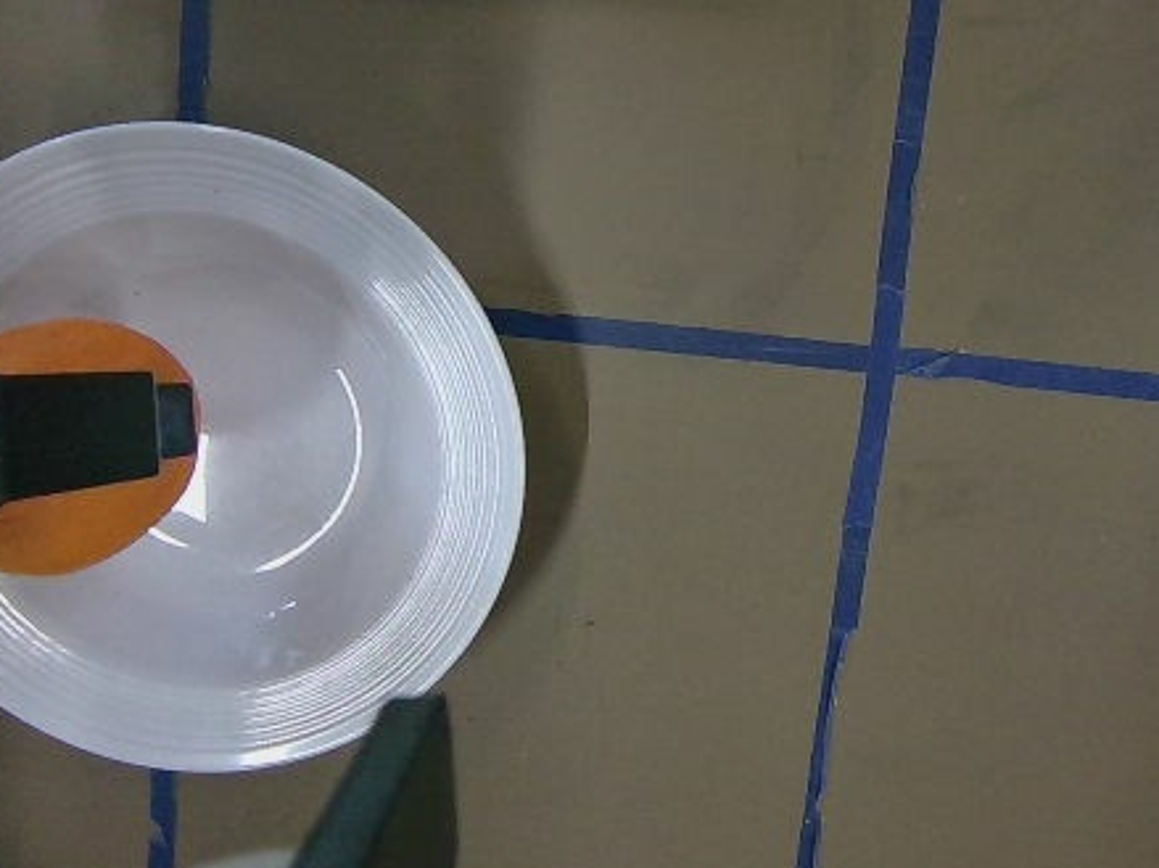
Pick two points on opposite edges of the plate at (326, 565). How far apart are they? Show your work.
Real size: about 22.2 cm
Opposite edges: (199, 127), (199, 769)
Size in the image = 769 - 127 = 642 px
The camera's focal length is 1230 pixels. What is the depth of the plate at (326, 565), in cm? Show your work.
Depth = focal length * real size / size in the image = 1230 * 22.2 / 642 = 42.5 cm
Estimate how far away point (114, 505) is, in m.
0.365
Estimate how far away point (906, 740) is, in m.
0.458
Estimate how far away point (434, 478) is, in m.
0.418
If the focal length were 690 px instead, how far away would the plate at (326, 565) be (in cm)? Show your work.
Depth = focal length * real size / size in the image = 690 * 22.2 / 642 = 23.9 cm
